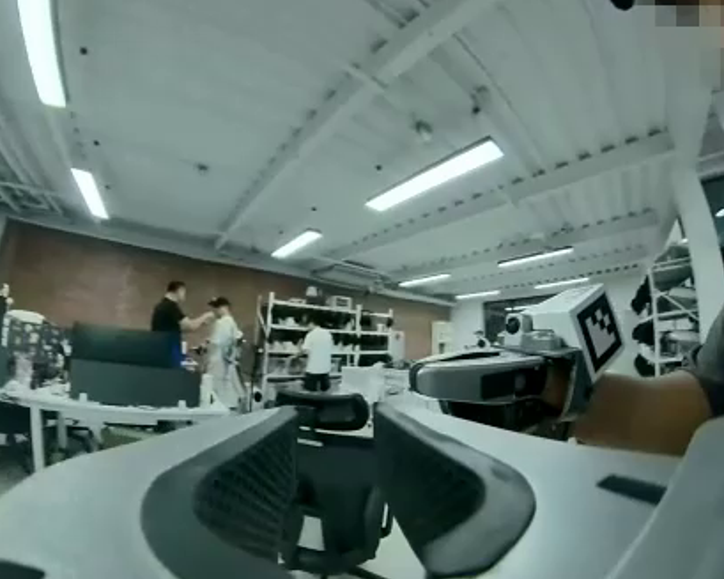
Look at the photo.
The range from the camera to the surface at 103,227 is 9.7 feet.
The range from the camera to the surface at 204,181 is 8.2 feet.
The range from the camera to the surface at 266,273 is 16.0 feet.
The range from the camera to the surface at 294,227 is 12.6 feet.
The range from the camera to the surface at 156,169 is 7.1 feet.
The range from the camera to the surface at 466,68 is 4.4 feet.
